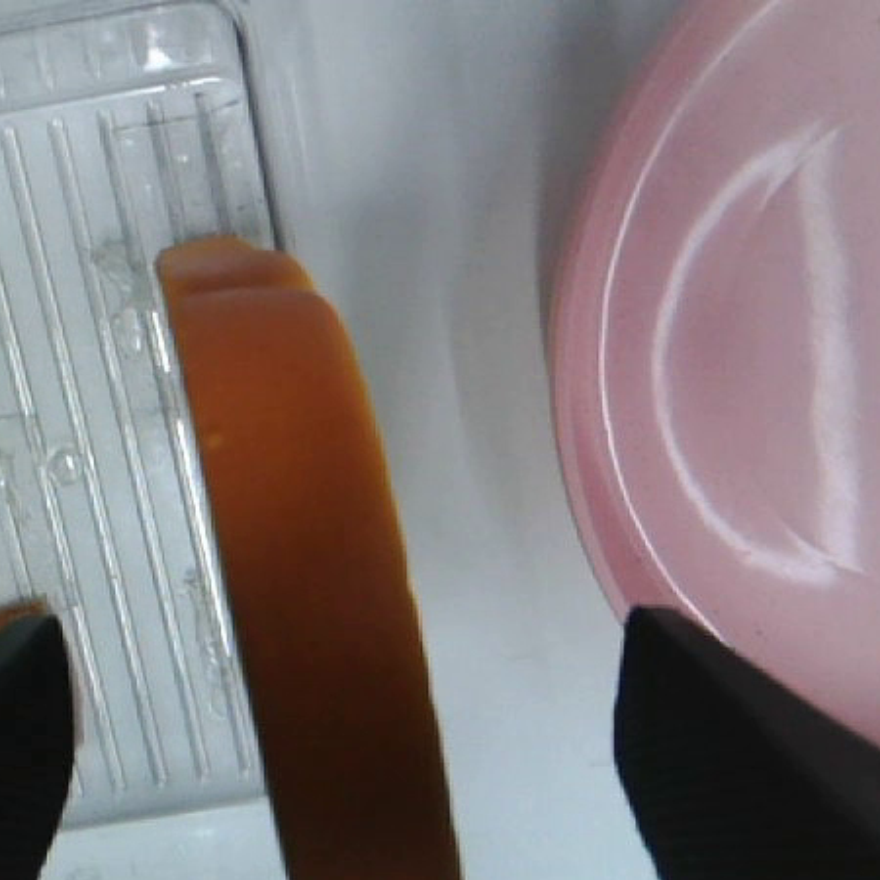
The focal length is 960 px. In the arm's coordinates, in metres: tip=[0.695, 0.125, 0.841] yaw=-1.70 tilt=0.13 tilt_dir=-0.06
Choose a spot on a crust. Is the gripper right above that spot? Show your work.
Crust: pixel (327, 646)
Spot straight below the gripper: (340, 680)
Gap right in the image ≈ -0.002 m
Gap up in the image ≈ 0.016 m
Image right, in the arm's axes = (cos(yaw), sin(yaw)) = (cos(-1.70), sin(-1.70)) = (-0.129, -0.992)
Image up, in the arm's axes = (-sin(yaw), cos(yaw)) = (0.992, -0.129)
Move = gap right × image right + gap up × image up = -0.002 × (-0.129, -0.992) + 0.016 × (0.992, -0.129) = (0.016, 0.000) m
New position = tip + move = (0.695, 0.125) + (0.016, 0.000) = (0.711, 0.125) m
Length of the move = √(0.016² + 0.000²) = 0.016 m
Lined up (within 0.02 m)? 0.016 < 0.02, so yes
